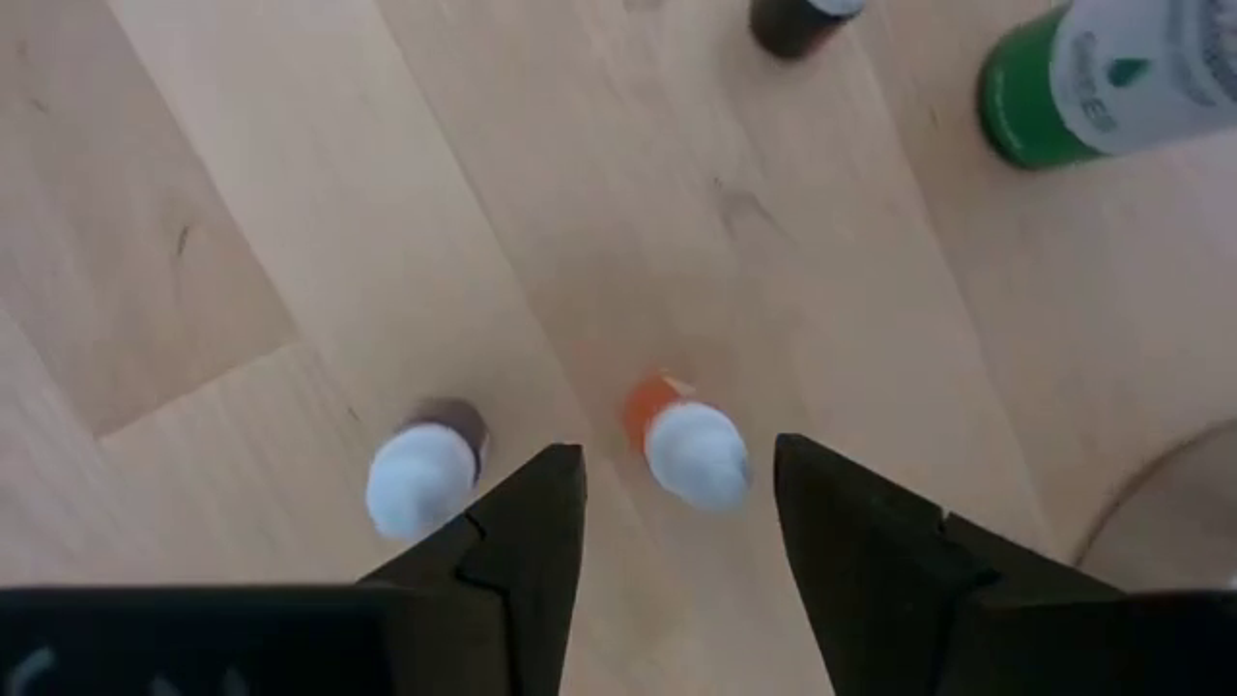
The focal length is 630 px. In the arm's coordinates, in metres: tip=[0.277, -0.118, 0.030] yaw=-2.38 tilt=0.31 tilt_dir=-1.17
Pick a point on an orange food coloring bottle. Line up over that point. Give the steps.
Orange food coloring bottle: at (681, 443)
Going straight down, the gripper lands at: (684, 459)
Offset right in the picture: about -0.002 m
Offset up in the picture: about 0.004 m
Picture right, in the arm's axes = (cos(yaw), sin(yaw)) = (cos(-2.38), sin(-2.38)) = (-0.724, -0.690)
Picture up, in the arm's axes = (-sin(yaw), cos(yaw)) = (0.690, -0.724)
Move = offset right * picture right + offset up * picture up = -0.002 * (-0.724, -0.690) + 0.004 * (0.690, -0.724) = (0.004, -0.002) m
Goal = tip + move = (0.277, -0.118) + (0.004, -0.002) = (0.281, -0.120) m
Distance to move = sqrt(0.004^2 + (-0.002)^2) = 0.004 m
Lined up before the move (within 0.02 m)? 0.004 < 0.02, so yes
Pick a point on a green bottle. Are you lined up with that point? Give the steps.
Green bottle: at (1093, 78)
Going straight down, the gripper lands at: (684, 459)
Offset right in the picture: about 0.080 m
Offset up in the picture: about 0.071 m
Picture right, in the arm's axes = (cos(yaw), sin(yaw)) = (cos(-2.38), sin(-2.38)) = (-0.724, -0.690)
Picture up, in the arm's axes = (-sin(yaw), cos(yaw)) = (0.690, -0.724)
Move = offset right * picture right + offset up * picture up = 0.080 * (-0.724, -0.690) + 0.071 * (0.690, -0.724) = (-0.009, -0.107) m
Goal = tip + move = (0.277, -0.118) + (-0.009, -0.107) = (0.268, -0.225) m
Distance to move = sqrt((-0.009)^2 + (-0.107)^2) = 0.107 m
Lined up (within 0.02 m)? 0.107 >= 0.02, so no
